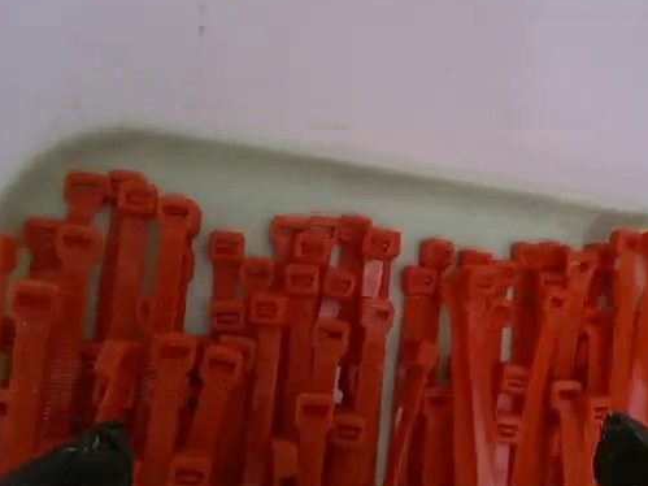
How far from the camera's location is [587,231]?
0.16 m

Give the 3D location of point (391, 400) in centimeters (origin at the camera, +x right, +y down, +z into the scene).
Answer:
(1.9, 4.4, 14.0)

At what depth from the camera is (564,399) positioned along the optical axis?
0.14 metres

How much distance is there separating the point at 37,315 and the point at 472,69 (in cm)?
14.8

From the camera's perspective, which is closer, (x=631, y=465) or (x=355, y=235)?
(x=631, y=465)

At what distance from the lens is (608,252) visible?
152mm

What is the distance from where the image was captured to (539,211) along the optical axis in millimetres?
159

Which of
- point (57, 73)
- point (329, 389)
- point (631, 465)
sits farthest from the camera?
point (57, 73)

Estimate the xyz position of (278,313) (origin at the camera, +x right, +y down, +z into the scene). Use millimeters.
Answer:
(-11, 18, 128)

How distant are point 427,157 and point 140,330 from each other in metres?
0.10

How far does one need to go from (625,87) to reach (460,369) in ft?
0.42

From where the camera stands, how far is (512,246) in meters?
0.16

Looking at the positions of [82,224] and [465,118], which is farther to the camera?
[465,118]

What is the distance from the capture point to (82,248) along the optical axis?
0.419 ft

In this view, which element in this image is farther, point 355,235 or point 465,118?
point 465,118

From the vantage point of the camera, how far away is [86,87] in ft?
0.48

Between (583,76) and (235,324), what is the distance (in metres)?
0.15

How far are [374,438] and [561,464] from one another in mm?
56

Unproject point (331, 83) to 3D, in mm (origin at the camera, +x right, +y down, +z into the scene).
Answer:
(3, -50, 161)

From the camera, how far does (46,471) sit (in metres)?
0.07

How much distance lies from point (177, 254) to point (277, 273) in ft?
0.09

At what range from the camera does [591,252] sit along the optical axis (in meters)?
0.15

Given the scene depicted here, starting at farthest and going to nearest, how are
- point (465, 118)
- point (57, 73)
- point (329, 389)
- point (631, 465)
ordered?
point (465, 118)
point (57, 73)
point (329, 389)
point (631, 465)
